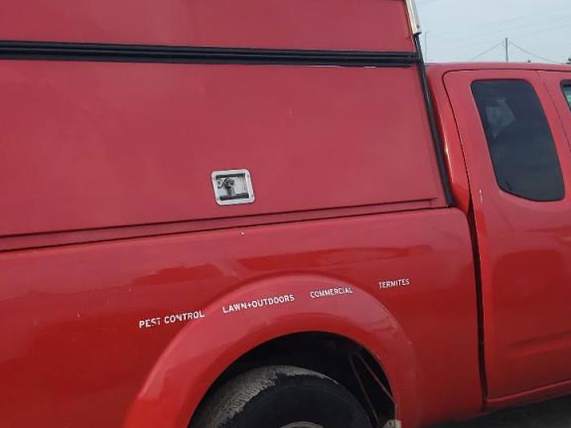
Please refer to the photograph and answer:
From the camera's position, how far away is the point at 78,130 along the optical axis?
332 centimetres

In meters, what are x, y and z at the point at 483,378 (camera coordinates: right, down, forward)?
(0.85, 0.71, 4.29)

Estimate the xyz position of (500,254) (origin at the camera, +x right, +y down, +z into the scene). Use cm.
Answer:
(91, 17, 423)

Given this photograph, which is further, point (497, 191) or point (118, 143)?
point (497, 191)

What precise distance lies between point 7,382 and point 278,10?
1.77 metres

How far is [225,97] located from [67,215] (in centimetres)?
78

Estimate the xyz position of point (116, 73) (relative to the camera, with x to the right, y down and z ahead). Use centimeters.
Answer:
(-58, -48, 345)

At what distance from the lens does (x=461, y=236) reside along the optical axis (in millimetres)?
4120

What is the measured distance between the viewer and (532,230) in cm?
435

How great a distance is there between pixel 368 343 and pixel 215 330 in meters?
0.68

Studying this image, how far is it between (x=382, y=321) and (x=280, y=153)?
0.75 metres

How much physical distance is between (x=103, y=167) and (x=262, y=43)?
0.87 meters

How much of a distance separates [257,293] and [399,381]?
781 mm

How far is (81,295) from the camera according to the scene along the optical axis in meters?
3.16

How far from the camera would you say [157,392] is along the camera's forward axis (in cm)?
330

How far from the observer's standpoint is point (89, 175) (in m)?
3.30

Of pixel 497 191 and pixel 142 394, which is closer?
pixel 142 394

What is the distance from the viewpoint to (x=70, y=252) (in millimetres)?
3181

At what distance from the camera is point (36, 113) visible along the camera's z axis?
3263 millimetres

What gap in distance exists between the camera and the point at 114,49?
347cm

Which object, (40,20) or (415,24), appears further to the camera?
(415,24)
